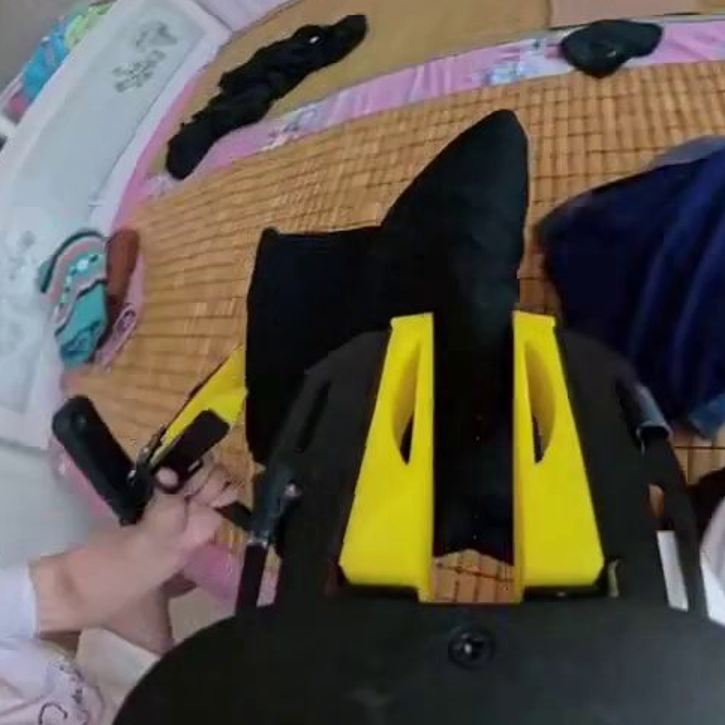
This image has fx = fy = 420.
Prompt: Please tell me the depth of pixel (x=599, y=667) as seen from the camera. Spell it out.
Response: four centimetres

Prompt: Tell me the distance from the viewpoint to pixel (x=475, y=637). Spell it out.
Response: five centimetres

Prompt: From this vantage point, how far off is pixel (x=406, y=631)? Spell it out.
Response: five centimetres

Prompt: From the camera, how far is pixel (x=592, y=614)? Spell it out.
Response: four centimetres

Prompt: Check: pixel (x=495, y=625) nearer than 7 centimetres to camera?
Response: yes

Prompt: Let me check the distance from pixel (x=599, y=667) to pixel (x=526, y=646). Spell it out.
Response: one centimetre

